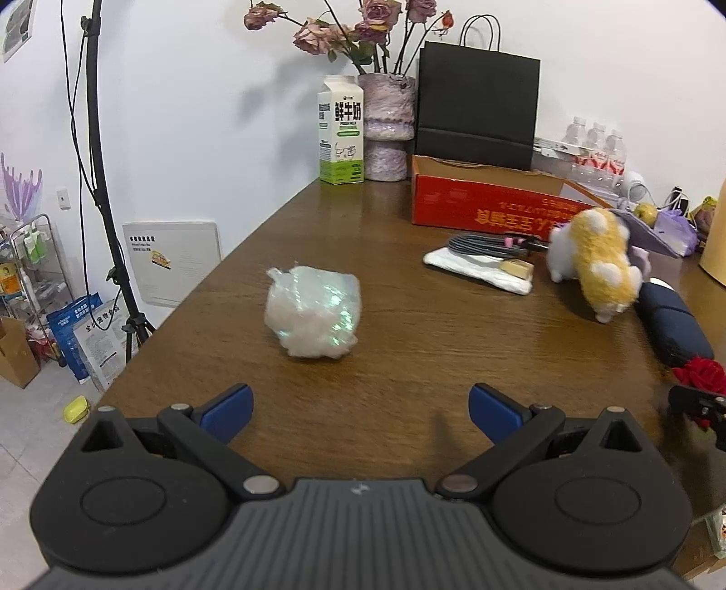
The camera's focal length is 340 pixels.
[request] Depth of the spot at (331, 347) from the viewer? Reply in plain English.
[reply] Relative to the camera, the spot at (331, 347) sits at a depth of 20.8 cm.
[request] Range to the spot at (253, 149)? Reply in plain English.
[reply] The picture puts the spot at (253, 149) at a depth of 82.3 cm.
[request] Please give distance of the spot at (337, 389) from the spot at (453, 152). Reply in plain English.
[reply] Measured in 3D, the distance from the spot at (337, 389) to the spot at (453, 152) is 62.5 cm.
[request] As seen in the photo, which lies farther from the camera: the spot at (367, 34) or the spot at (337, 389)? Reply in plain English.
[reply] Of the spot at (367, 34) and the spot at (337, 389), the one farther from the camera is the spot at (367, 34).
